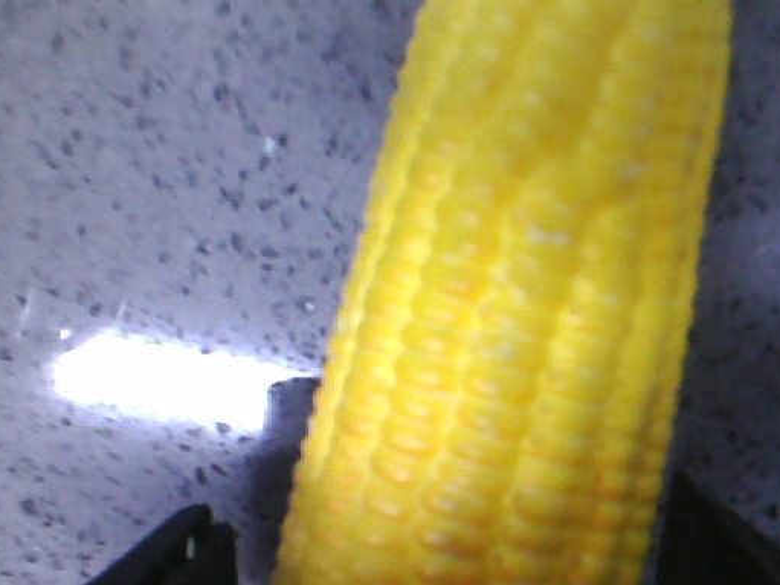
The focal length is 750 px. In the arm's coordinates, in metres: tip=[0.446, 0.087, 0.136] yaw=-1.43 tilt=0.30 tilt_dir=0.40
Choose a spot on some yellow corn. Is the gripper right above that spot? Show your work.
Yellow corn: at (483, 465)
Spot straight below the gripper: (448, 555)
Error right in the image ~ 0.006 m
Error up in the image ~ 0.020 m
Image right, in the arm's axes = (cos(yaw), sin(yaw)) = (cos(-1.43), sin(-1.43)) = (0.140, -0.990)
Image up, in the arm's axes = (-sin(yaw), cos(yaw)) = (0.990, 0.140)
Move = error right * image right + error up * image up = 0.006 * (0.140, -0.990) + 0.020 * (0.990, 0.140) = (0.021, -0.003) m
Goal = tip + move = (0.446, 0.087) + (0.021, -0.003) = (0.467, 0.084) m
Length of the move = sqrt(0.021**2 + (-0.003)**2) = 0.021 m
Lined up (within 0.02 m)? 0.021 >= 0.02, so no
